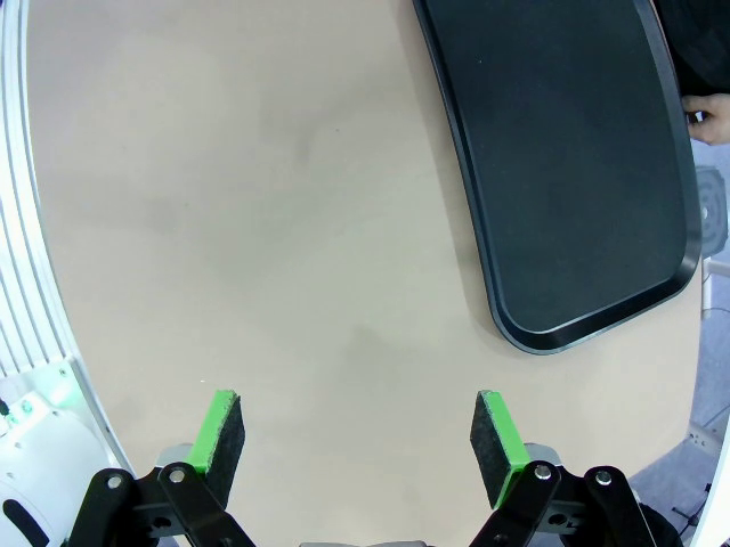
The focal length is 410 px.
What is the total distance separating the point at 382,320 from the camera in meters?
0.298

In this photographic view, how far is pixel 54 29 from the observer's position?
0.215 metres

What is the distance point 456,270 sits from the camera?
0.984 ft

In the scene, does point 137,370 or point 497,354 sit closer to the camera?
point 137,370

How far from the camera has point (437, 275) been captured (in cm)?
29.8

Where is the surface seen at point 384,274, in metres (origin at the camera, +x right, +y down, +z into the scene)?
(0.013, -0.006, 0.292)

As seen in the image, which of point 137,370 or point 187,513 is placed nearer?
point 187,513

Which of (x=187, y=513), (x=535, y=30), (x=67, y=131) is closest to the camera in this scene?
(x=187, y=513)

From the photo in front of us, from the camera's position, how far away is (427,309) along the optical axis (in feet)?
0.989

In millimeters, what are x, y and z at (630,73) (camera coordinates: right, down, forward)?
(245, -194, 290)

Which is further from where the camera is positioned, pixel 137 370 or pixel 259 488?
pixel 259 488

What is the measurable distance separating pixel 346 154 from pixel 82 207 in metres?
0.199

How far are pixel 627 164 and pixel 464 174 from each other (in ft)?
0.551

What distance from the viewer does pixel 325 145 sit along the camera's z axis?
0.270 metres

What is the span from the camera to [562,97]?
28.5 centimetres

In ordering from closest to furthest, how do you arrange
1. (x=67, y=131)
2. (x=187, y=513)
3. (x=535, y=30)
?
(x=187, y=513) < (x=67, y=131) < (x=535, y=30)

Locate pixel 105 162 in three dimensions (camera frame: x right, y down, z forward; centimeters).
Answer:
(-18.8, -8.7, 24.6)

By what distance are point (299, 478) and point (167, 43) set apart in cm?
35.4

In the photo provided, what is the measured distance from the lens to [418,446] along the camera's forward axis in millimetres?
322

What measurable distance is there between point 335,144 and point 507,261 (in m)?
0.153

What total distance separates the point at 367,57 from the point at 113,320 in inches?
10.54

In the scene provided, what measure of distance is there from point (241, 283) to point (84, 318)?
0.132 metres

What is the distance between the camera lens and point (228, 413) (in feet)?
0.377
